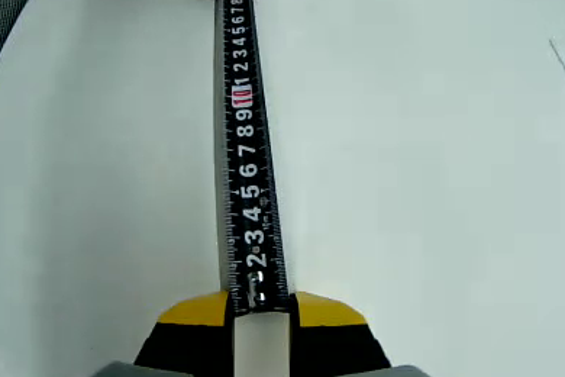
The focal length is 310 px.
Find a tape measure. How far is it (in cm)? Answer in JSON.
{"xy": [257, 282], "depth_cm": 11.8}
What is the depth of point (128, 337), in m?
0.113
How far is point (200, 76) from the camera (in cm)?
17.1
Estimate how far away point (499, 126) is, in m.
0.170
